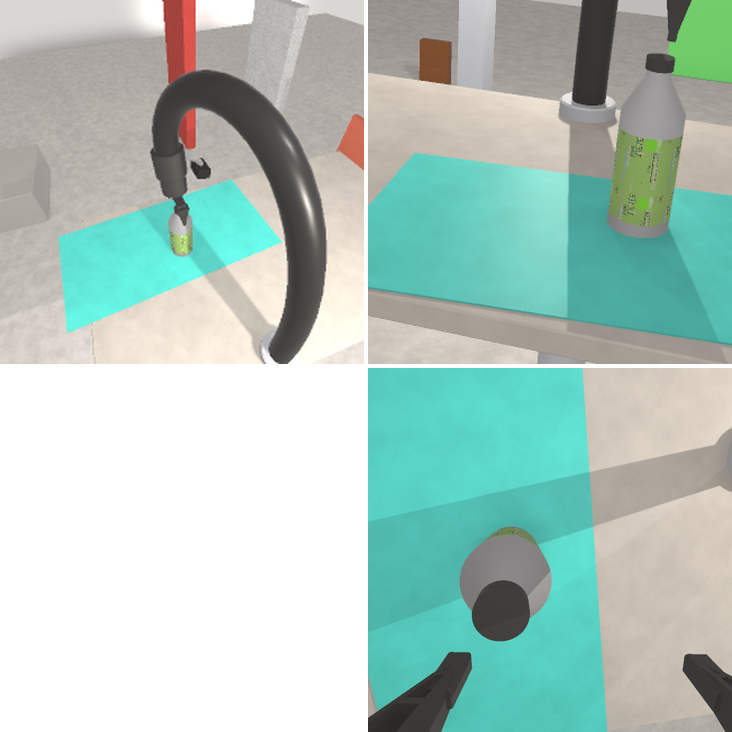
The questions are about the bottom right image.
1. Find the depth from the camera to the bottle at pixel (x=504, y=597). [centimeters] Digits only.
12.3
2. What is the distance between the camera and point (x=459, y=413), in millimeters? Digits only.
282
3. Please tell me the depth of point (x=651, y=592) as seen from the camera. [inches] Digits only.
13.9
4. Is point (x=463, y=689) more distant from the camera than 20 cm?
yes
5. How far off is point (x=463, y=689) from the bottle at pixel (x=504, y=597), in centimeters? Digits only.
29.2
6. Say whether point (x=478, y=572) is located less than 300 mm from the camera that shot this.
yes
